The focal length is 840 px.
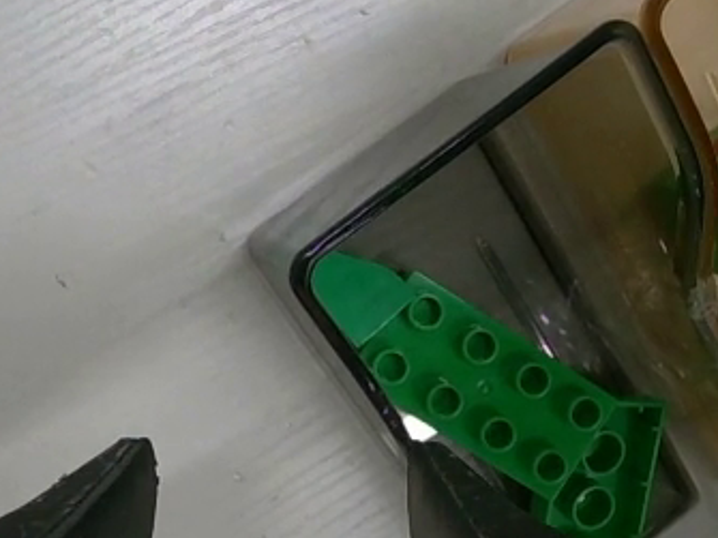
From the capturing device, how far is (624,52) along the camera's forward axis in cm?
16.2

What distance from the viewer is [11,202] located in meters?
0.19

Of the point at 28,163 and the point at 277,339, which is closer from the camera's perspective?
the point at 28,163

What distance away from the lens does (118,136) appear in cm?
19.5

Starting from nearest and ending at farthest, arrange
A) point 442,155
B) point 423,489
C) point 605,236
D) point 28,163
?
point 423,489 → point 442,155 → point 28,163 → point 605,236

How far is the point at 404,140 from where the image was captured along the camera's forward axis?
208 millimetres

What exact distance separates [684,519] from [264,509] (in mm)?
135

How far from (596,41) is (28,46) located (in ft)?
0.39

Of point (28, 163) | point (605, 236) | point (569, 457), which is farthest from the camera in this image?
point (605, 236)

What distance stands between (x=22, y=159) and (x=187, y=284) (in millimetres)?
47

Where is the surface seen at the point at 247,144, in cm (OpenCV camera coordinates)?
(-2.7, -2.9, 20.5)

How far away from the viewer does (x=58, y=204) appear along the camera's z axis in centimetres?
19.2

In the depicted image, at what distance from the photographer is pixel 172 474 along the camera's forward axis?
208mm

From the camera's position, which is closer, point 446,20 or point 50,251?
point 50,251

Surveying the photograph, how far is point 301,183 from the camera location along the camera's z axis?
0.21 meters

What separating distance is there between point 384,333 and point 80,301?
0.240 feet

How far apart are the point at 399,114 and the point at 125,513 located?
0.419ft

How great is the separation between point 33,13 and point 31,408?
9.0 cm

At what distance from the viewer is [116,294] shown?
19.9 centimetres

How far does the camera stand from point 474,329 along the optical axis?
206 millimetres

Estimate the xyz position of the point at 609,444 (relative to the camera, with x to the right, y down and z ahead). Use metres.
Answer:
(0.068, 0.048, 0.227)

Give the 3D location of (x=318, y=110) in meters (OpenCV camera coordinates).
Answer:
(-0.010, -0.038, 0.209)

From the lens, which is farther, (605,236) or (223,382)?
(605,236)
